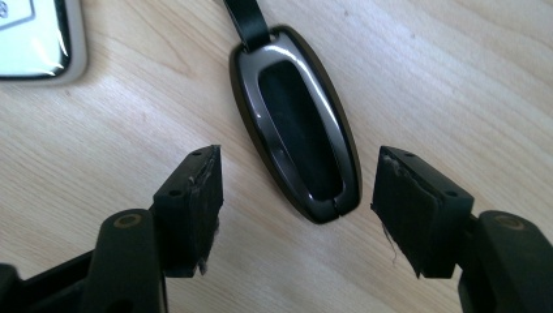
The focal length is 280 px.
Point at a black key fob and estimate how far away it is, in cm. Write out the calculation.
Pixel: (291, 108)
Opposite edges: (245, 124), (332, 87)
Apparent span = √((332 - 245)² + (124 - 87)²) = 95 px
Actual span ≈ 4.0 cm
Depth = focal length · actual span / apparent span = 280 · 4.0 / 95 = 11.8 cm
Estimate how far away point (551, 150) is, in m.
0.144
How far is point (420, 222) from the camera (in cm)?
7.4
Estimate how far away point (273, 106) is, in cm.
11.7
